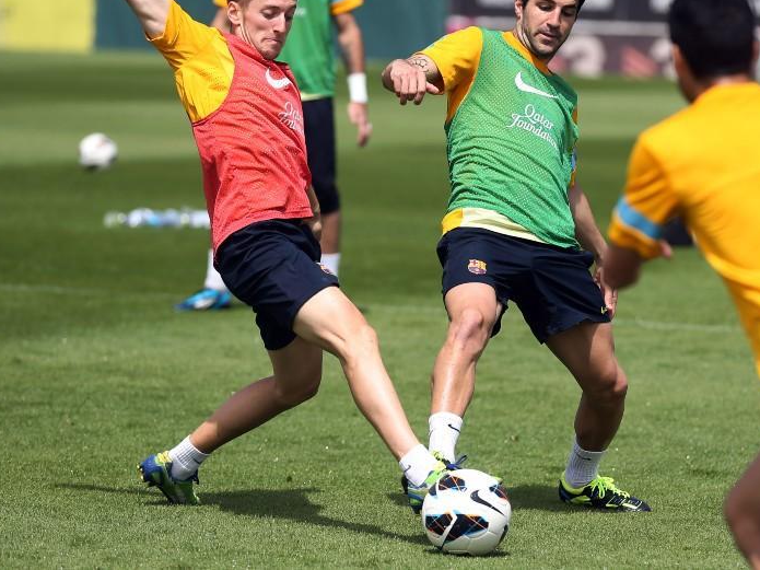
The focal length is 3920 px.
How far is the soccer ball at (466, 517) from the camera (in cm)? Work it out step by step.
Edge pixels: (419, 513), (512, 513)
True size ≈ 29.4 cm
Size in the image = 512 - 419 = 93 px
Depth = focal length × true size / size in the image = 3920 × 29.4 / 93 = 1239.2 cm
